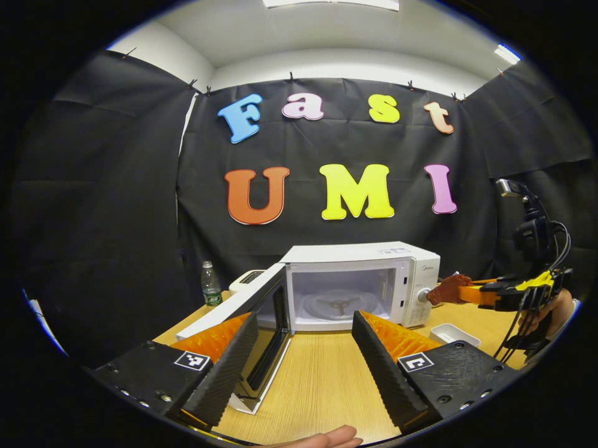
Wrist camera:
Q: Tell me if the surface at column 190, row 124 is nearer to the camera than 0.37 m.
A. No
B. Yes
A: A
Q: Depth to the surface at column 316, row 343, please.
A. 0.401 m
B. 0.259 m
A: A
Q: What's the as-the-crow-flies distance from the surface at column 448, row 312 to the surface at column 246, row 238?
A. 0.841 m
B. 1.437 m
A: A
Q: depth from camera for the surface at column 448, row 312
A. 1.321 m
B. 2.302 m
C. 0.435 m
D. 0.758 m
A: C
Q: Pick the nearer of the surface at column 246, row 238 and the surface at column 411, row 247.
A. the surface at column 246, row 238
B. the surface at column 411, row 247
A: B
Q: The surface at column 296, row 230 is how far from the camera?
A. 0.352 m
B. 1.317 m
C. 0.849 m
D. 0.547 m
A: C
